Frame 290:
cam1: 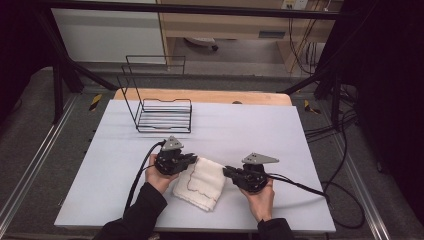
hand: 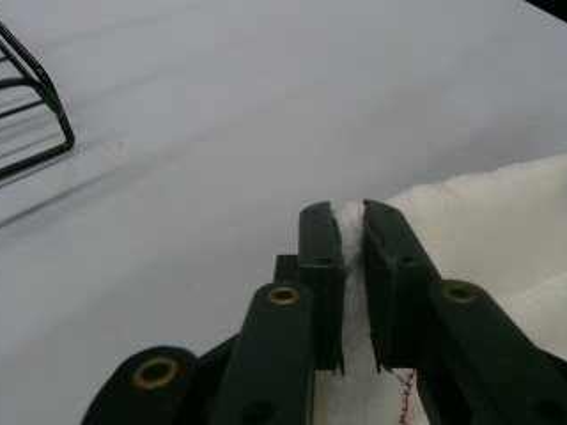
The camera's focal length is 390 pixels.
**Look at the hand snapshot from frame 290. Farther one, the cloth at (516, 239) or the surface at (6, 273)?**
surface at (6, 273)

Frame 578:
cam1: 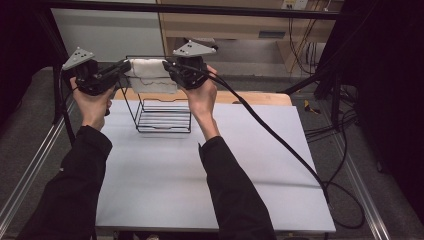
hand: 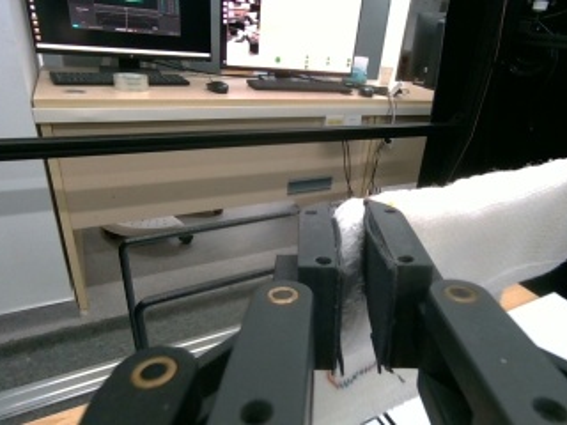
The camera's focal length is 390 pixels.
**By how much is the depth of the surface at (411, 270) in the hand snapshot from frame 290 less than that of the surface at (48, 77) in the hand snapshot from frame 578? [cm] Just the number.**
121.7

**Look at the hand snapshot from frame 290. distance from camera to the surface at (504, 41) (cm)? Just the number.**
33.2

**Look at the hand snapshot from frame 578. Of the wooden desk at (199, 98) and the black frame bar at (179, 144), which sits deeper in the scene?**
wooden desk

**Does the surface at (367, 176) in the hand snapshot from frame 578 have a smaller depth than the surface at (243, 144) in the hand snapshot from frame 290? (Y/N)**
N

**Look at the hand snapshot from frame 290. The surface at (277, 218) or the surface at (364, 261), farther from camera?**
surface at (277, 218)

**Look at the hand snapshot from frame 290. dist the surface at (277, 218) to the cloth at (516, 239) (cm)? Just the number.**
10.9

